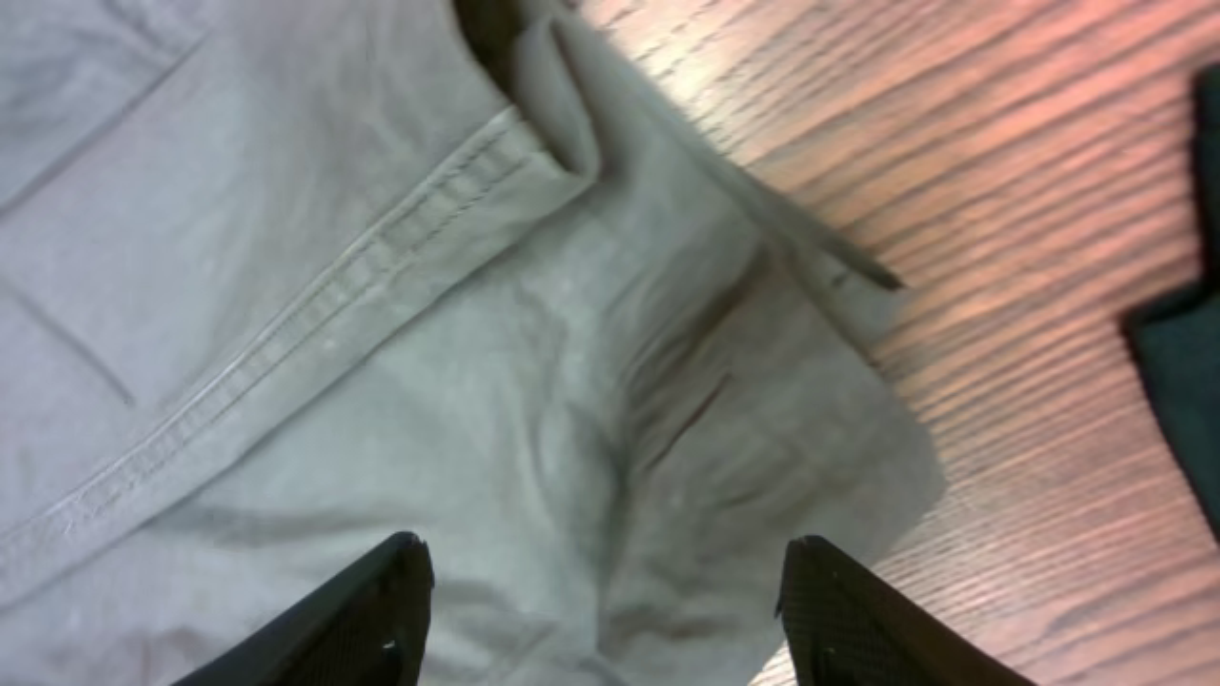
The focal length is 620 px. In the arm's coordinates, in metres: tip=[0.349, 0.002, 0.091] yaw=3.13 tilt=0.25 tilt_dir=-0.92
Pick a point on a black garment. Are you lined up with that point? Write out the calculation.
Black garment: pixel (1175, 322)
Spot straight below the gripper: (656, 380)
Error right in the picture ≈ 0.133 m
Error up in the picture ≈ 0.026 m
Picture right, in the arm's axes = (cos(yaw), sin(yaw)) = (cos(3.13), sin(3.13)) = (-1.000, 0.012)
Picture up, in the arm's axes = (-sin(yaw), cos(yaw)) = (-0.012, -1.000)
Move = error right × picture right + error up × picture up = 0.133 × (-1.000, 0.012) + 0.026 × (-0.012, -1.000) = (-0.133, -0.024) m
Target = tip + move = (0.349, 0.002) + (-0.133, -0.024) = (0.216, -0.022) m
Distance to move = √((-0.133)² + (-0.024)²) = 0.135 m
Lined up (within 0.02 m)? 0.135 ≥ 0.02, so no
